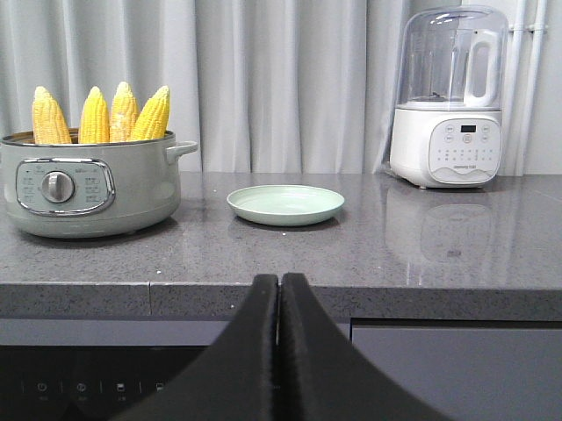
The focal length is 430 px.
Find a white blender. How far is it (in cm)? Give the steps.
Location: (445, 145)
Endpoints: (397, 93), (500, 99)
Apparent size = √((500 - 397)² + (99 - 93)²) = 103 px
True size ≈ 22.4 cm
Depth = focal length · true size / apparent size = 430 · 22.4 / 103 = 93.5 cm
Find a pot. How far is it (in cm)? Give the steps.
Location: (75, 190)
Endpoints: (96, 236), (98, 144)
Apparent size = √((98 - 96)² + (236 - 144)²) = 92 px
True size ≈ 12.3 cm
Depth = focal length · true size / apparent size = 430 · 12.3 / 92 = 57.5 cm
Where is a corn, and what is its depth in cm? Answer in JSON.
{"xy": [49, 124], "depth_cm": 66.9}
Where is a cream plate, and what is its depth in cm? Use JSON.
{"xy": [290, 205], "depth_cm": 76.2}
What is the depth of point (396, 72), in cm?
103.2
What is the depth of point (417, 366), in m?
0.521
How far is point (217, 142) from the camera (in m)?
1.098
